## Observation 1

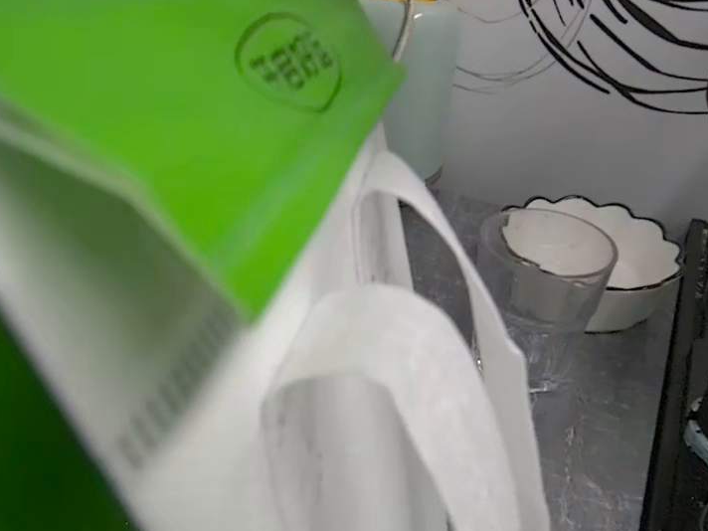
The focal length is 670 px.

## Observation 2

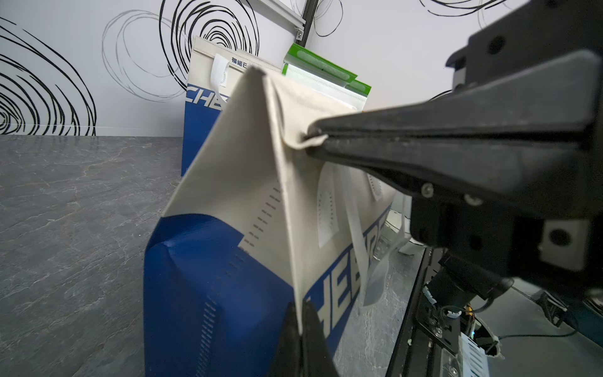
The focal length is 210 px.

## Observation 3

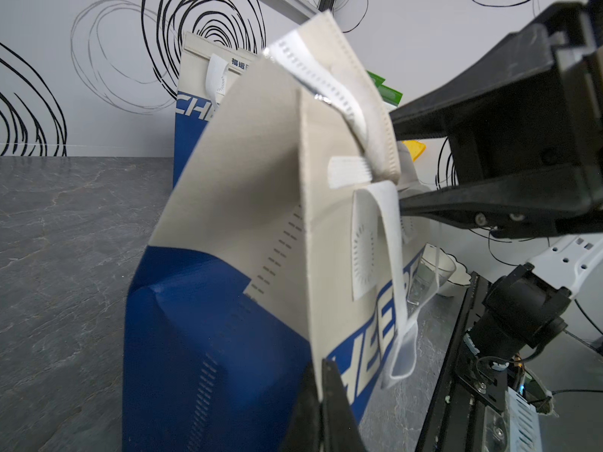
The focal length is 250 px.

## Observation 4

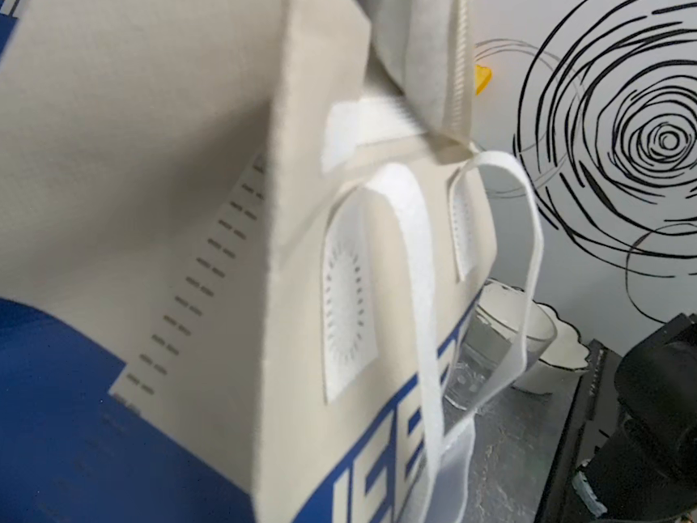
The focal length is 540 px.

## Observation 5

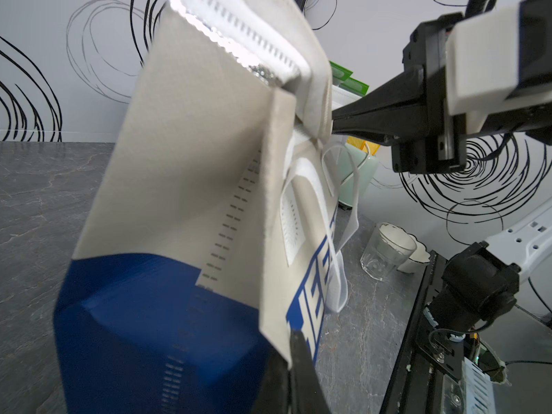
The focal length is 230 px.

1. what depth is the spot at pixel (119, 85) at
~572 millimeters
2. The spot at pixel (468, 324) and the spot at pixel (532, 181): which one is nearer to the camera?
the spot at pixel (468, 324)
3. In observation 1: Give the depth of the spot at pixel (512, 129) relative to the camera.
~698 millimeters
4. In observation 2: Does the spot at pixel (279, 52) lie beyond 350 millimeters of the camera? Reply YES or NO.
YES
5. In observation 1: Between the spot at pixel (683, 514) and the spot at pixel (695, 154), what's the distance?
~389 millimeters
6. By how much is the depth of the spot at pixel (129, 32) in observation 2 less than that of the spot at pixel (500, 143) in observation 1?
223 millimeters
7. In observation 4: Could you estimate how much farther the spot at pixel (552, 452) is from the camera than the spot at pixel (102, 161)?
~425 millimeters
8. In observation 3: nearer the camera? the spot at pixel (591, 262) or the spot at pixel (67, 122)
the spot at pixel (591, 262)
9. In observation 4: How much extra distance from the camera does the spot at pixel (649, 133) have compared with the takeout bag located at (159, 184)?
~594 millimeters
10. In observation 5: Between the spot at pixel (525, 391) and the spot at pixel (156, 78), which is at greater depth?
the spot at pixel (525, 391)
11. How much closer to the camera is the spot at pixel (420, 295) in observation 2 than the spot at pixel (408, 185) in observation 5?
262 millimeters
